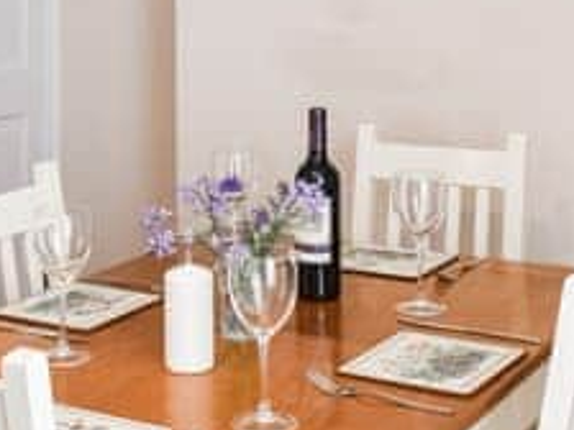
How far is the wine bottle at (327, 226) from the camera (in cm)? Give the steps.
Endpoints: (319, 105), (317, 302)
Actual size ≈ 33.1 cm
Size in the image = √((319 - 317)² + (302 - 105)²) = 197 px
Focal length ≈ 1340 px
Depth = focal length × actual size / size in the image = 1340 × 33.1 / 197 = 225.1 cm
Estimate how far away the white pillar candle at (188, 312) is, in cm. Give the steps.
Endpoints: (189, 262), (188, 375)
Actual size ≈ 15.9 cm
Size in the image = √((189 - 188)² + (375 - 262)²) = 113 px
Depth = focal length × actual size / size in the image = 1340 × 15.9 / 113 = 188.5 cm
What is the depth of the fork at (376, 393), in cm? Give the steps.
Endpoints: (303, 374), (452, 414)
Actual size ≈ 20.6 cm
Size in the image = √((452 - 303)² + (414 - 374)²) = 154 px
Depth = focal length × actual size / size in the image = 1340 × 20.6 / 154 = 179.2 cm
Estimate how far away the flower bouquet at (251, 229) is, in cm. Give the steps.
Endpoints: (220, 299), (330, 198)
Actual size ≈ 20.5 cm
Size in the image = √((330 - 220)² + (299 - 198)²) = 149 px
Depth = focal length × actual size / size in the image = 1340 × 20.5 / 149 = 184.4 cm
